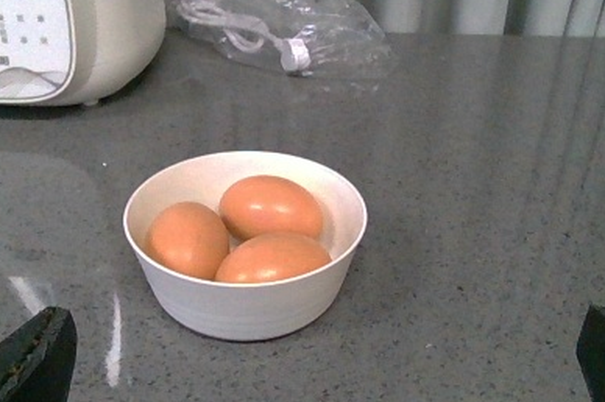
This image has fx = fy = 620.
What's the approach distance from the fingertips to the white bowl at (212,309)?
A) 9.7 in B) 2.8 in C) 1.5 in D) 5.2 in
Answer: D)
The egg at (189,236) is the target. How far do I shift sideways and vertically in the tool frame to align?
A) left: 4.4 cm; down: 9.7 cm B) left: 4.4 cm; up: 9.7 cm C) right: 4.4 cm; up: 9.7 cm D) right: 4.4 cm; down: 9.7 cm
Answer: A)
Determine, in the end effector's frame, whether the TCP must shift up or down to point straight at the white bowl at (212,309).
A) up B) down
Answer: B)
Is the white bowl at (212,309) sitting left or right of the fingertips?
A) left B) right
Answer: A)
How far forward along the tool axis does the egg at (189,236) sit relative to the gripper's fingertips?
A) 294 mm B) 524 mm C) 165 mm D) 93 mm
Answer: C)
